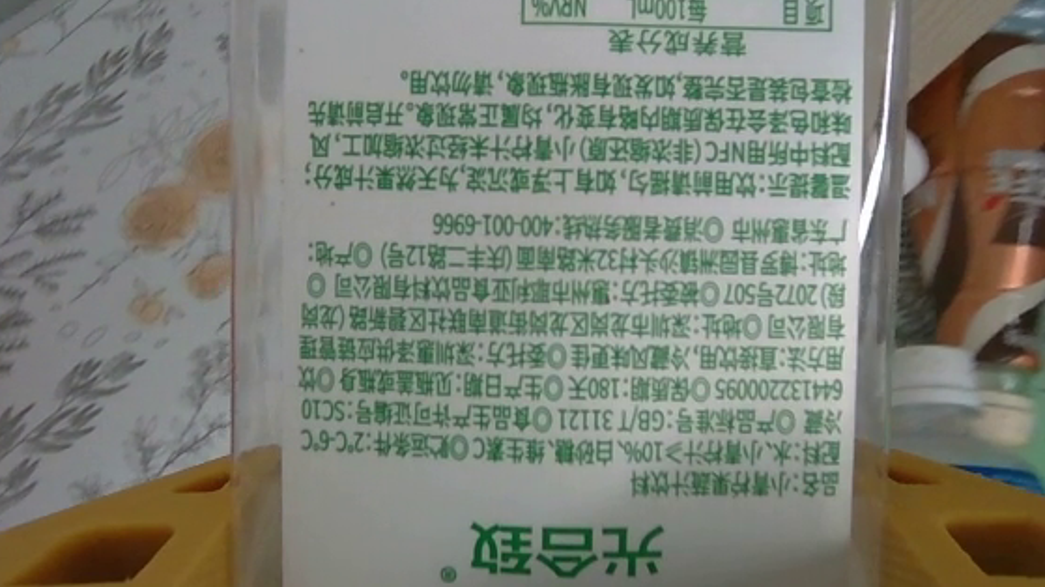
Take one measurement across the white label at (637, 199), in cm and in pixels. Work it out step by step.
Physical span ~ 5.1 cm
Endpoints: (286, 194), (858, 203)
Span in the image = sqrt((858 - 286)**2 + (203 - 194)**2) = 572 px
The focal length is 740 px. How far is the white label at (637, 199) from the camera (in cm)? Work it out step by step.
Distance from the camera = focal length * physical span / span in the image = 740 * 5.1 / 572 = 6.6 cm
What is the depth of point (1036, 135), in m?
0.284
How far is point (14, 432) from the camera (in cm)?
27.8
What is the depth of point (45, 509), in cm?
26.8
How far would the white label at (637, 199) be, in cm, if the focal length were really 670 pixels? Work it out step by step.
Distance from the camera = focal length * physical span / span in the image = 670 * 5.1 / 572 = 6.0 cm
